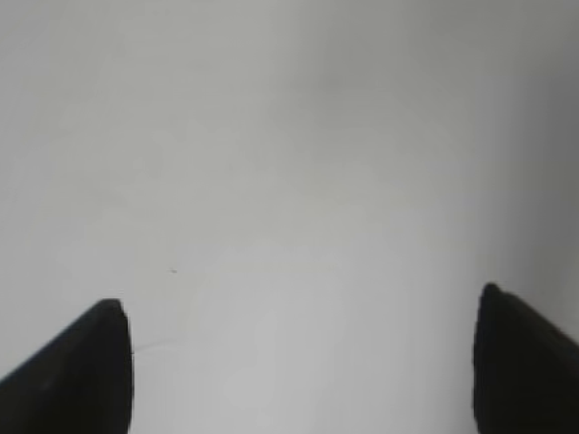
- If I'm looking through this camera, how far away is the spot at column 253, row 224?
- approx. 0.321 meters
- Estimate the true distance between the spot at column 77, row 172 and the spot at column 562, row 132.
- approx. 0.233 meters
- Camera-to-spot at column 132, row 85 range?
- approx. 0.318 meters
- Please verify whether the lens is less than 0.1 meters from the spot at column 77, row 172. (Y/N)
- N
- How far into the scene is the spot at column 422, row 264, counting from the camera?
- approx. 0.315 meters
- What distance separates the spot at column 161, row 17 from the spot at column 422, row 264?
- approx. 0.172 meters
